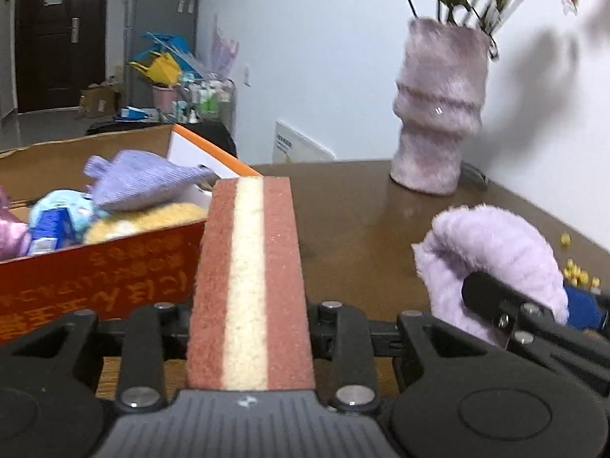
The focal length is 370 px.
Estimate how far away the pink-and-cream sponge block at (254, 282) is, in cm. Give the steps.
Actual span ≈ 3.1 cm
Opposite edges: (195, 282), (304, 282)
Span in the image = 304 − 195 = 109 px
Depth = focal length × actual span ÷ span in the image = 370 × 3.1 ÷ 109 = 10.5 cm
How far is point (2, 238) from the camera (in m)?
0.219
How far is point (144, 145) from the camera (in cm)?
42.2
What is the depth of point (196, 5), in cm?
256.2
